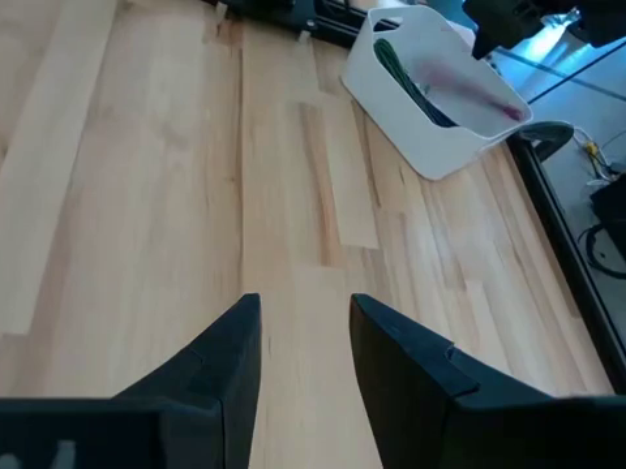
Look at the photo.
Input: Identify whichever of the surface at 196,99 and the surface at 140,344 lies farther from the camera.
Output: The surface at 196,99.
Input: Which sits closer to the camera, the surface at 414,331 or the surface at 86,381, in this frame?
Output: The surface at 414,331.
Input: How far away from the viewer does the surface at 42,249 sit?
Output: 10.6 in.
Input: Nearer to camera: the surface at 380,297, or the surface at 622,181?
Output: The surface at 380,297.
